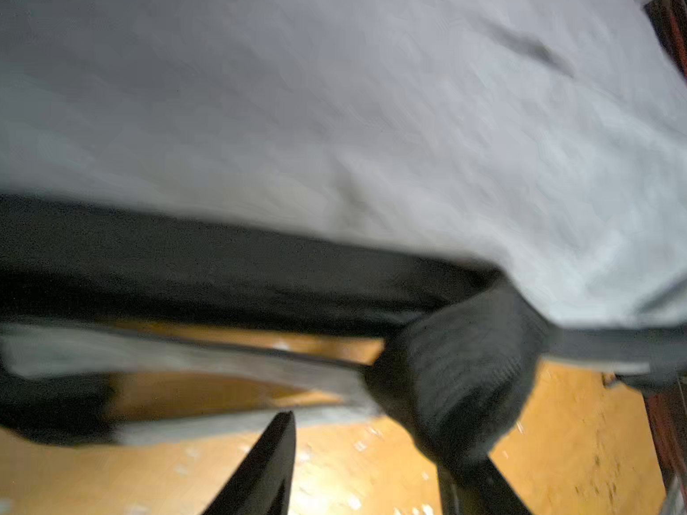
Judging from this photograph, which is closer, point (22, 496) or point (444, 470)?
point (444, 470)

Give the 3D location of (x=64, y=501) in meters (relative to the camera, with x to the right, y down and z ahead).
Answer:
(-0.099, 0.081, 0.109)

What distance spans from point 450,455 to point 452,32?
119 mm

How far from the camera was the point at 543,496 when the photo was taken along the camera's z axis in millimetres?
263

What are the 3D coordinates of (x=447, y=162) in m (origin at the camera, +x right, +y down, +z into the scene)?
(0.031, -0.026, 0.087)

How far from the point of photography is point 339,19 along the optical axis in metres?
0.088

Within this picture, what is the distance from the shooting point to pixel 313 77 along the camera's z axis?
8.5cm

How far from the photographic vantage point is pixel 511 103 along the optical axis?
3.88 inches

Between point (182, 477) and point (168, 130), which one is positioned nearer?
point (168, 130)

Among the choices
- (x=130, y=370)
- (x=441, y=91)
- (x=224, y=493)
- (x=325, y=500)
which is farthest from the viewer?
(x=325, y=500)

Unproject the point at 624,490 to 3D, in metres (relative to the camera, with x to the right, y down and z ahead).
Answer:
(0.347, 0.269, 0.358)

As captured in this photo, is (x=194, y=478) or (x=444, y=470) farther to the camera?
(x=194, y=478)

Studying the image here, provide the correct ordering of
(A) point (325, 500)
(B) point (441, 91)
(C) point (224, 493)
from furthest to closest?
(A) point (325, 500) → (B) point (441, 91) → (C) point (224, 493)

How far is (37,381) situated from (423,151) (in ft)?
0.486

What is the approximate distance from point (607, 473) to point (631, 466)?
8.8cm

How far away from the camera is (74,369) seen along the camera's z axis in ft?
0.363

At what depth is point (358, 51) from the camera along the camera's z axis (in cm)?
8.8

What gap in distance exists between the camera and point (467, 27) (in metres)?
0.100

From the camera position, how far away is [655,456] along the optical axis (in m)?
0.440

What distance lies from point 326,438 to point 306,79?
0.529 feet

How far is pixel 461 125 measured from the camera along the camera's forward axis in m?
0.091

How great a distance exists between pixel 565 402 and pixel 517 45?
0.351 metres
